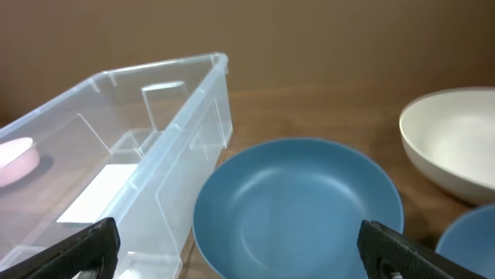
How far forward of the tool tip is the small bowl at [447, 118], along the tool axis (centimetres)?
26.1 centimetres
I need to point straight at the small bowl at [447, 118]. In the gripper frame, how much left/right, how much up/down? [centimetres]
28.3 centimetres right; 4.9 centimetres down
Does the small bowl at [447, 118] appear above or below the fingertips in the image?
above
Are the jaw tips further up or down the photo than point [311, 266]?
up
